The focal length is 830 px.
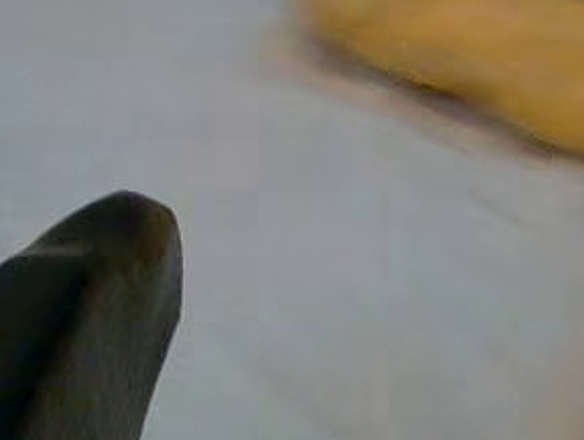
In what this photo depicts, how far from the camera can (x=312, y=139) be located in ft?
1.17

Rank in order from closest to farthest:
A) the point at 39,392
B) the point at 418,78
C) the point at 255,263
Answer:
the point at 39,392, the point at 255,263, the point at 418,78

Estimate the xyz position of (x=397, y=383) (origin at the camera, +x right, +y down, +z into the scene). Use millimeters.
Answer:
(36, 54, 276)

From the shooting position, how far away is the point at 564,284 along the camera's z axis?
294 mm

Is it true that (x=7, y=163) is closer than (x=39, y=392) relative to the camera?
No

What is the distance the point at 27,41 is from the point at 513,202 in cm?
26.6

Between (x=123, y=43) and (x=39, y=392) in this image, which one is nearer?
(x=39, y=392)

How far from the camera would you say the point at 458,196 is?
1.073 ft

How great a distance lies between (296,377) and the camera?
27.6cm

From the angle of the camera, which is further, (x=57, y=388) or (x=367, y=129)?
(x=367, y=129)

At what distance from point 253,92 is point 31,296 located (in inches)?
12.57

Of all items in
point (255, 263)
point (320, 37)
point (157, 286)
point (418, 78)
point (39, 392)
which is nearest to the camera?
point (39, 392)

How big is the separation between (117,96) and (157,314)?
11.99 inches

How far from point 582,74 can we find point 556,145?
32mm

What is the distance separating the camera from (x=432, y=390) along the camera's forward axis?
0.28 meters

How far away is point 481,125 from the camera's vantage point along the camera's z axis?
0.36 meters

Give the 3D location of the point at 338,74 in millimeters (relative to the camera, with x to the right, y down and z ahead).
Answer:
(23, -71, 395)

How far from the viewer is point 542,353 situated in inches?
10.95

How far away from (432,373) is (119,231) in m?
0.20

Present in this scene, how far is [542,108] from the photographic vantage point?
0.33 m

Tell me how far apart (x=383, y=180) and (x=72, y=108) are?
15.0cm

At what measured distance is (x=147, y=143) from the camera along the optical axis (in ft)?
1.19

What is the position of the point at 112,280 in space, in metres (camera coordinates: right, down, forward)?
(-0.017, 0.006, 0.084)
